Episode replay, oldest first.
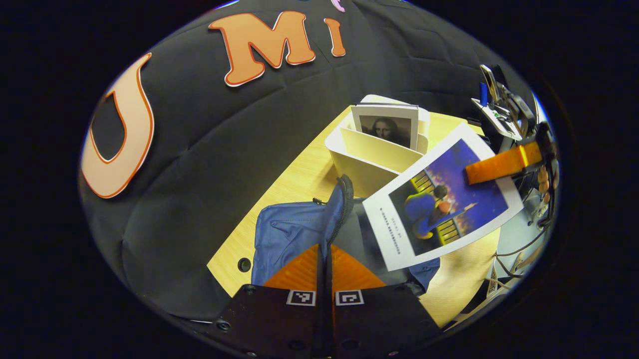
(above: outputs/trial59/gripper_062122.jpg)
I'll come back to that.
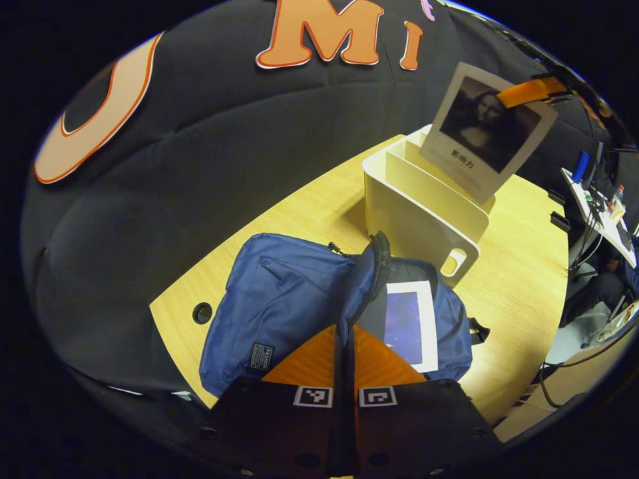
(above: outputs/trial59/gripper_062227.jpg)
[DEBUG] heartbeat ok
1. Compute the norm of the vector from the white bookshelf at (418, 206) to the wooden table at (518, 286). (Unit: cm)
around 34.1 cm
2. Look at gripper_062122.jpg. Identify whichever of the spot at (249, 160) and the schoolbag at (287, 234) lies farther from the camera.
the spot at (249, 160)
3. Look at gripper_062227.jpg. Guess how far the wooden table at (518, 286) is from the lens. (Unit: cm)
around 30.6 cm
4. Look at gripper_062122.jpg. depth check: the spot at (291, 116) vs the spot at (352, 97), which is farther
the spot at (352, 97)
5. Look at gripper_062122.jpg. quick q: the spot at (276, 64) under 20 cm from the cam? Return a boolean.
false
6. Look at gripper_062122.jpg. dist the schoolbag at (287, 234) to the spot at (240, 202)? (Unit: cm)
around 23.9 cm
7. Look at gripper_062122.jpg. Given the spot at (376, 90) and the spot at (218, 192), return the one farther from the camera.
the spot at (376, 90)
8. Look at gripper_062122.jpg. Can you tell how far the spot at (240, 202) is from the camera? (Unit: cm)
around 47.5 cm
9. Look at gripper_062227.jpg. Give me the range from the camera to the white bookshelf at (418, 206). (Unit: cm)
around 28.5 cm
